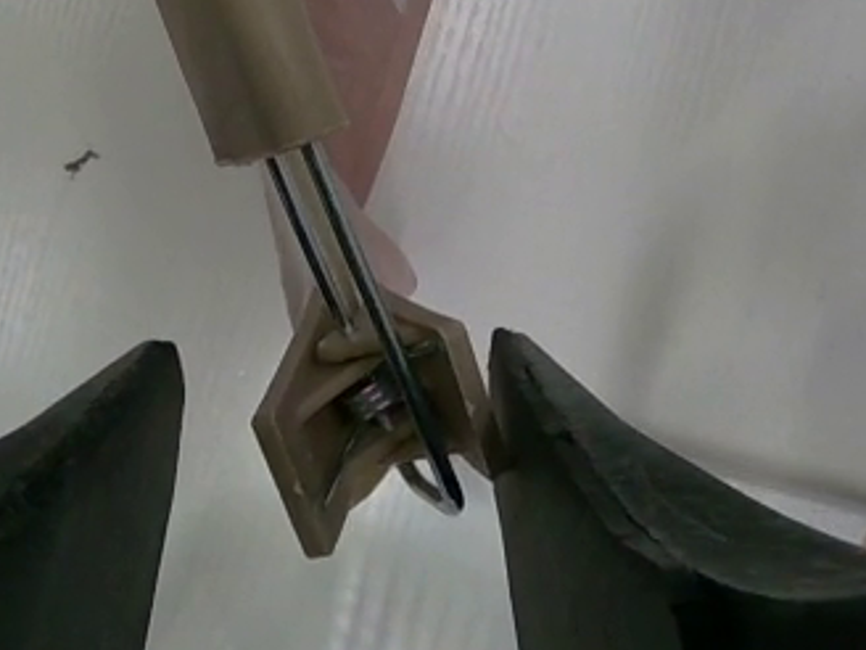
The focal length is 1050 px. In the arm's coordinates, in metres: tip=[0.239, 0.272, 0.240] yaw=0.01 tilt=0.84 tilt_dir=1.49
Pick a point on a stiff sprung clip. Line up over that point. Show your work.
Stiff sprung clip: pixel (378, 413)
Going straight down, the gripper lands at: (333, 356)
Offset right in the picture ≈ 0.006 m
Offset up in the picture ≈ -0.007 m
Picture right, in the arm's axes = (cos(yaw), sin(yaw)) = (cos(0.01), sin(0.01)) = (1.000, 0.010)
Picture up, in the arm's axes = (-sin(yaw), cos(yaw)) = (-0.010, 1.000)
Move = offset right * picture right + offset up * picture up = 0.006 * (1.000, 0.010) + (-0.007) * (-0.010, 1.000) = (0.006, -0.007) m
New position = tip + move = (0.239, 0.272) + (0.006, -0.007) = (0.245, 0.265) m
Length of the move = sqrt(0.006^2 + (-0.007)^2) = 0.009 m
Lined up already (within 0.02 m)? 0.009 < 0.02, so yes
